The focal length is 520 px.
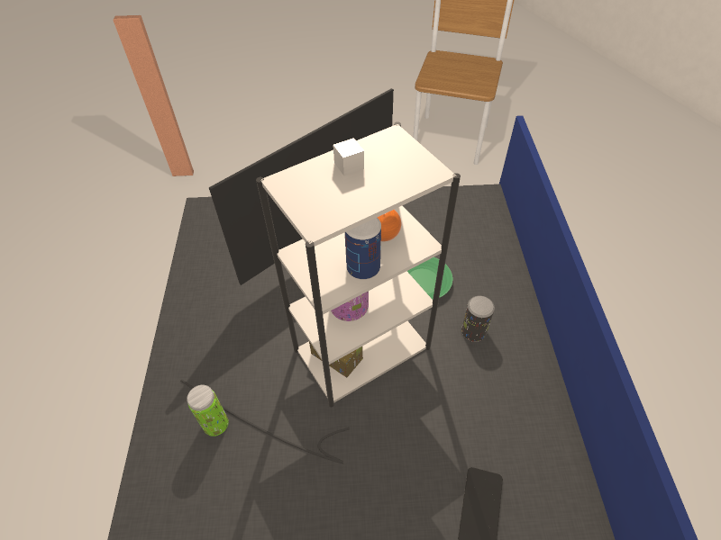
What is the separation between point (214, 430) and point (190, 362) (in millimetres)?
224

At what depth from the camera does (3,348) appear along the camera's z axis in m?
2.387

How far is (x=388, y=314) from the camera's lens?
118.4 centimetres

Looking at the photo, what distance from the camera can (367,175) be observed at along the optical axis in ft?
2.981

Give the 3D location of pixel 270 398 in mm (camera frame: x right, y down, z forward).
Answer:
(-219, 313, 1277)

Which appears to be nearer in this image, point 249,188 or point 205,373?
point 249,188

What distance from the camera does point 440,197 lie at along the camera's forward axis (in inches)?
67.41

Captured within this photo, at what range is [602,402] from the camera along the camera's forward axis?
3.598 ft

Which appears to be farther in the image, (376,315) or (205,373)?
(205,373)

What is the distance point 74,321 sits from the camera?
2475mm

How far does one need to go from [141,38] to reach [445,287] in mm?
1979

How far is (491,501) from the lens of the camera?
1.112 metres

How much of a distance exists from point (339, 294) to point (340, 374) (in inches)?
15.06

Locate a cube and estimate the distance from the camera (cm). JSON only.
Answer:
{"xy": [349, 157], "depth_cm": 88.4}

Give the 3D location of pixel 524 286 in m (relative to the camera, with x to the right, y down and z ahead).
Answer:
(0.462, 0.047, 1.479)

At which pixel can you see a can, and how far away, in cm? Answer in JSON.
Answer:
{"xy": [478, 319], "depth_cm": 128.3}

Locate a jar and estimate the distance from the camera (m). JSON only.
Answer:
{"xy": [207, 409], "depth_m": 1.117}

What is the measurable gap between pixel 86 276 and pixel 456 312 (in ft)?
6.733

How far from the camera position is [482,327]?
4.295 ft

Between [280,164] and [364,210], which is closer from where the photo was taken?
[364,210]
